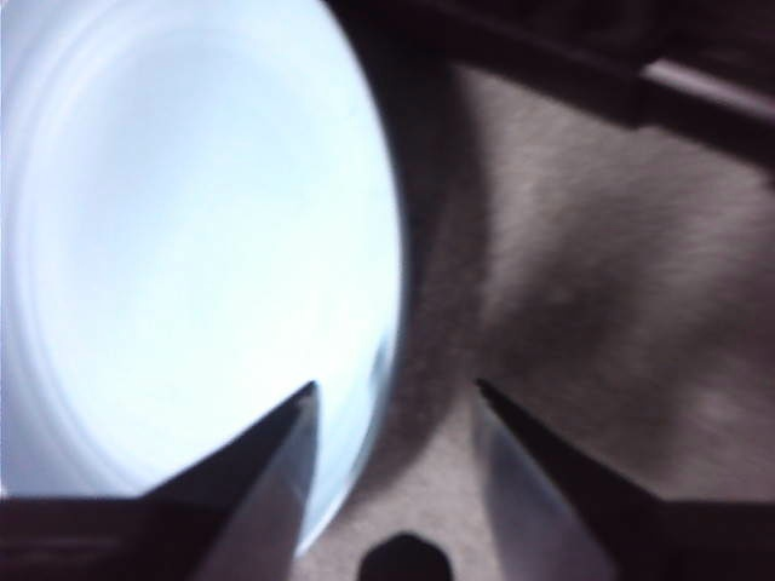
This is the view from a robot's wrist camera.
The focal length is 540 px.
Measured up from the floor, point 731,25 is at 21mm.
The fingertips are 15mm off the floor.
